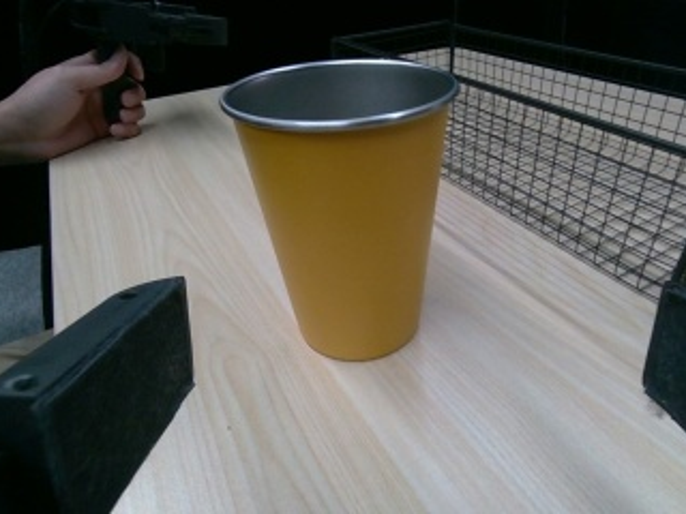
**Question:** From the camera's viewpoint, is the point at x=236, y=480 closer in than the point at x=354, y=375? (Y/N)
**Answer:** Y

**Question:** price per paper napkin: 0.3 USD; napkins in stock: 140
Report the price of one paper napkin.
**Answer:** One paper napkin costs 0.3 USD.

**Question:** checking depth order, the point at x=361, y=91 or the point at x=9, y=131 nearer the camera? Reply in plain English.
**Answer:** Going with the point at x=361, y=91.

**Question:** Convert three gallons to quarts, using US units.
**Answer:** 12 quarts

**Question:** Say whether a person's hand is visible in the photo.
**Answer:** Yes, a person's hand is visible.

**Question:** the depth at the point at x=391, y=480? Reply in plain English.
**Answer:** It's about 161 mm away.

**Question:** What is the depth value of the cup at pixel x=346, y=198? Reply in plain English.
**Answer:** It's roughly 155 mm from the lens.

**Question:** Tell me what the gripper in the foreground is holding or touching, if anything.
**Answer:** The gripper isn't holding anything; its jaws are open.

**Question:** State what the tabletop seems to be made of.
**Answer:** The tabletop seems to be made of light-coloured wood.

